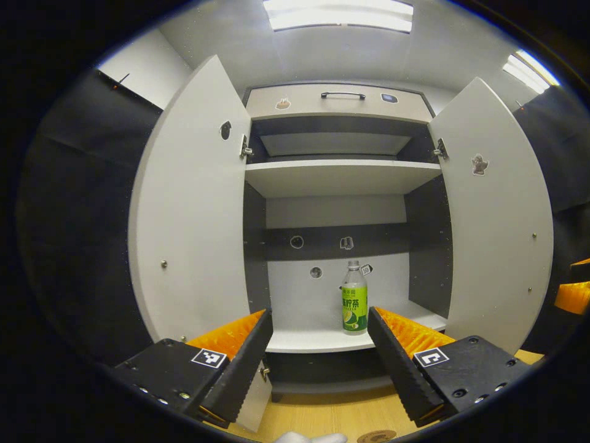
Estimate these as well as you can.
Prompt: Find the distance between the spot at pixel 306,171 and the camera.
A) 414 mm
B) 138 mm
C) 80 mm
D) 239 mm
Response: A

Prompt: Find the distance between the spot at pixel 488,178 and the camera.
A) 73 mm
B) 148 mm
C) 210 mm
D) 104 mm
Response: C

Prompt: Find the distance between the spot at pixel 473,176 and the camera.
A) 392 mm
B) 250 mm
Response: B

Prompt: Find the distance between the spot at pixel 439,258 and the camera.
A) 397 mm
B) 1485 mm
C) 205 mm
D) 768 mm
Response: A

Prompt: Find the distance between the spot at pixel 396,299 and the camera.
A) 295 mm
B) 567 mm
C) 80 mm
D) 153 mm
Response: B

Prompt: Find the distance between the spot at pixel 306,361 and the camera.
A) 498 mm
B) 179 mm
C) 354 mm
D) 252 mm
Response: A

